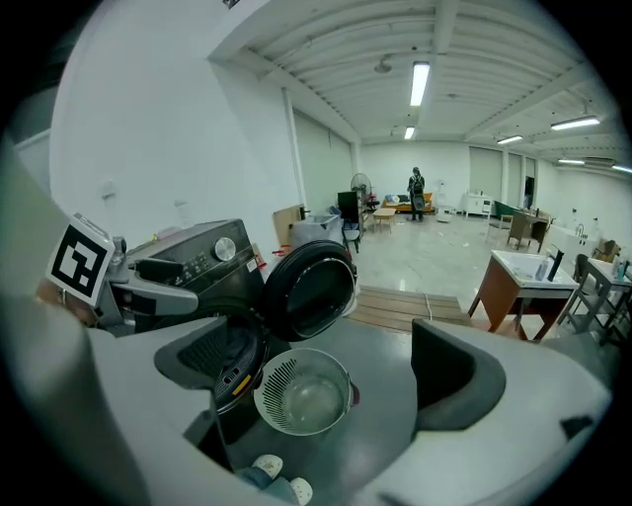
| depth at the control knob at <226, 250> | 37.4 cm |
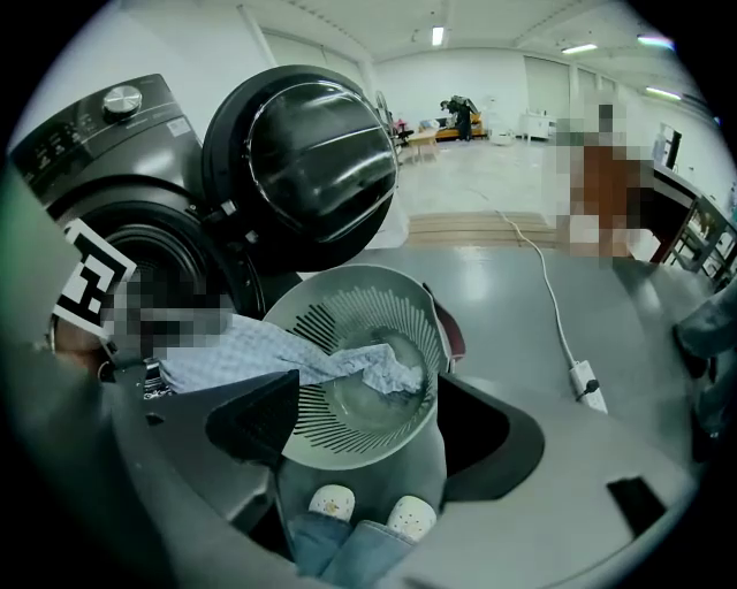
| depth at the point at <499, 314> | 44.5 cm |
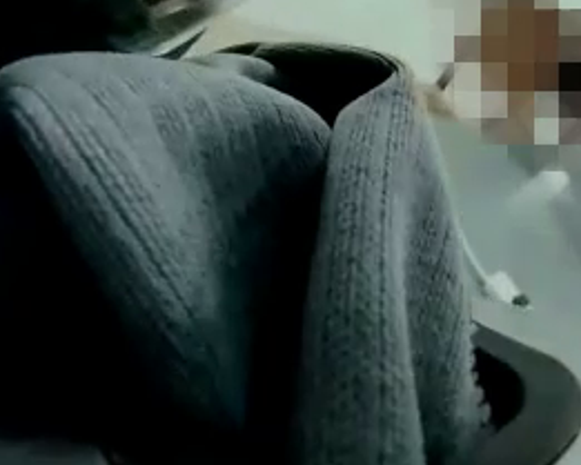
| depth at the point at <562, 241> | 78.8 cm |
